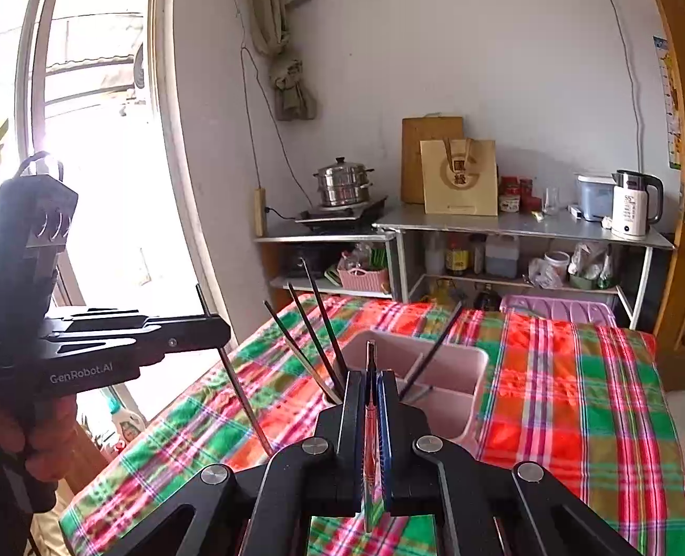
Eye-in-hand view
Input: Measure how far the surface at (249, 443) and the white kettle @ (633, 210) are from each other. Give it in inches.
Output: 49.7 in
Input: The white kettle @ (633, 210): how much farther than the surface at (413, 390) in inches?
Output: 18.0 in
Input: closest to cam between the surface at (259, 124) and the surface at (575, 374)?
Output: the surface at (575, 374)
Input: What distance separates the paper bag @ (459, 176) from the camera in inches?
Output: 48.0 in
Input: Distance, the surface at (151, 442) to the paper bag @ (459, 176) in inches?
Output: 51.9 in
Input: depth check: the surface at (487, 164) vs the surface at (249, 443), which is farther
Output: the surface at (487, 164)
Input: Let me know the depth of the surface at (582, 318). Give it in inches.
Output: 42.3 in
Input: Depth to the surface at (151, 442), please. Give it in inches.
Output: 15.7 in
